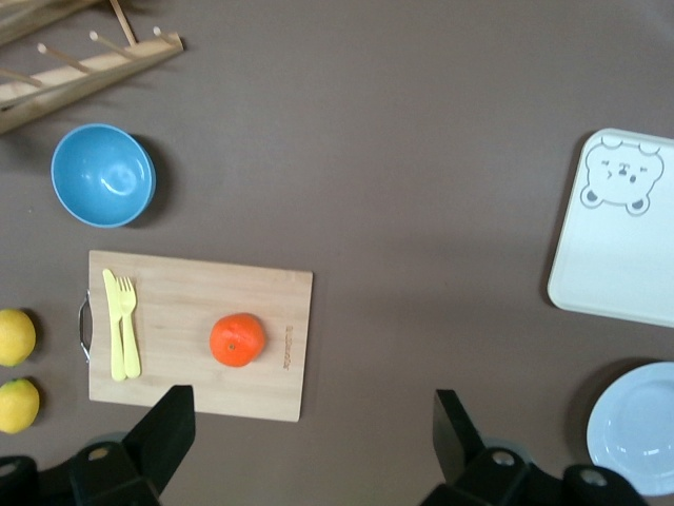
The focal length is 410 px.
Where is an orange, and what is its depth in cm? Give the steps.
Position in the image: (237, 334)
Endpoints: (210, 339), (265, 339)
Span in pixels = 265 - 210 = 55 px
True span ~ 7.7 cm
Depth = focal length * true span / span in pixels = 410 * 7.7 / 55 = 57.4 cm
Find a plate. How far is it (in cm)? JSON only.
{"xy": [630, 427], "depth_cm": 63.8}
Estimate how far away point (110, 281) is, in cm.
60.0
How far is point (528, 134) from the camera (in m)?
0.58
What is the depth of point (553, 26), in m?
0.56
